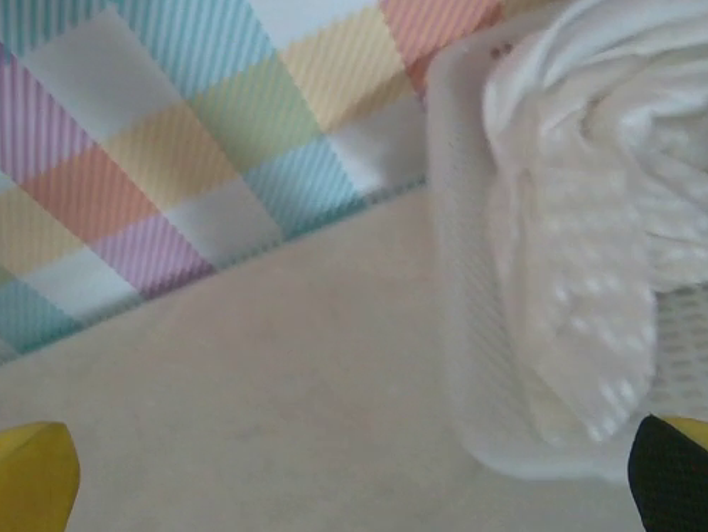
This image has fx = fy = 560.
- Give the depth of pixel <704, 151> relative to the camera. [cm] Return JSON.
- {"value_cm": 37.0}
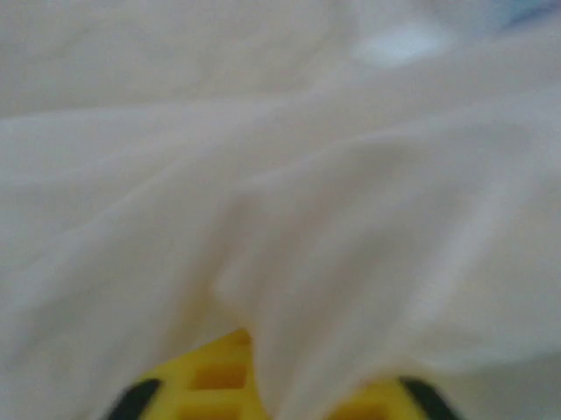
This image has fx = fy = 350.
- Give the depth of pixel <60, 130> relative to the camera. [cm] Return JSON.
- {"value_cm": 22.6}
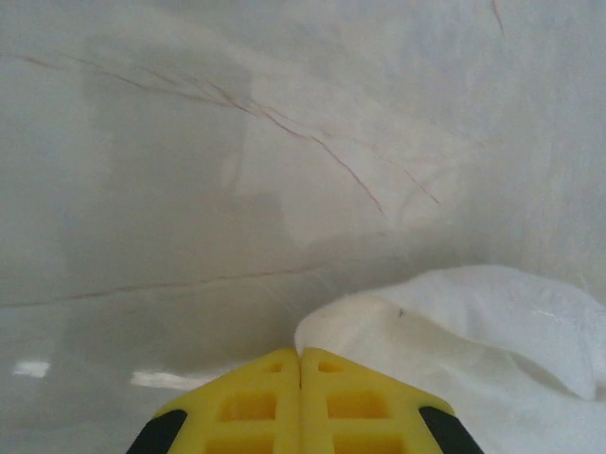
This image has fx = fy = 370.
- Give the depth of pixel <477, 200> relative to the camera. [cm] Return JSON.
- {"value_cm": 10.4}
